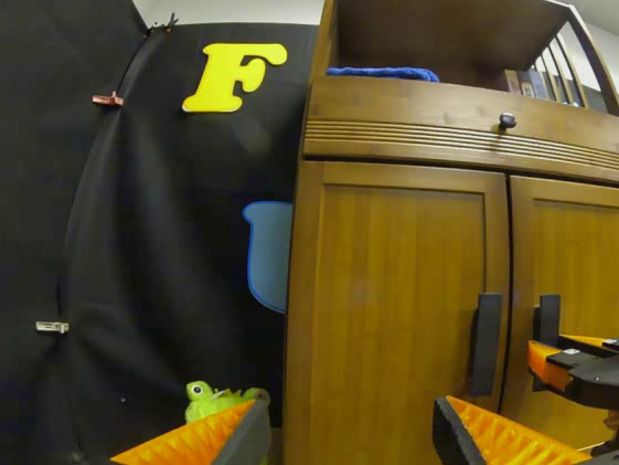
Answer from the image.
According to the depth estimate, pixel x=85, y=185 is 863 mm from the camera.
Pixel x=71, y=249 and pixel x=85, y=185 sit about 208 mm from each other.
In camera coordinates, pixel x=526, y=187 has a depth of 423 mm.
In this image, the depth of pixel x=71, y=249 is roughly 815 mm.
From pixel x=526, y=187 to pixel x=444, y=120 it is 161 mm.
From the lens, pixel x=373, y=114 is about 473 mm away.
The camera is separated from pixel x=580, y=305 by 383 mm.
